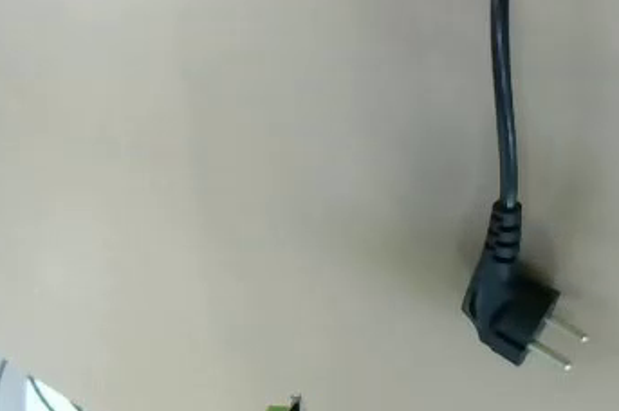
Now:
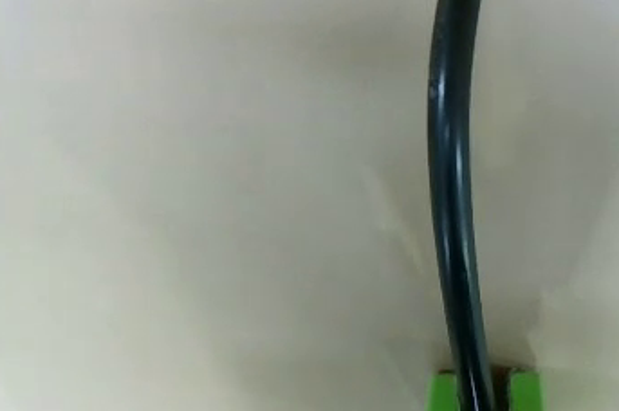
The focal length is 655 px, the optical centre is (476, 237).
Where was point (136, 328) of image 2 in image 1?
[308, 136]
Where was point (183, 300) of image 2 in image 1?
[344, 121]
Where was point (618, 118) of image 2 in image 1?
[596, 53]
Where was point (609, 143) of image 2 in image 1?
[590, 65]
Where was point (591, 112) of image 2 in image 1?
[582, 48]
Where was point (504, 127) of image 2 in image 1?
[537, 49]
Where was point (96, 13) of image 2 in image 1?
out of view
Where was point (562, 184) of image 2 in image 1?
[563, 83]
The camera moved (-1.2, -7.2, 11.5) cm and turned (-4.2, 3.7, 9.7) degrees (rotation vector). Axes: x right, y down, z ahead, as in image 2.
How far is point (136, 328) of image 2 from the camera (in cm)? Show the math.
In image 1: (308, 136)
Lens distortion: too large to triangulate
Depth ≈ 14.9 cm
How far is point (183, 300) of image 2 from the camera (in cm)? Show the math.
In image 1: (344, 121)
Lens distortion: too large to triangulate
Depth ≈ 14.6 cm
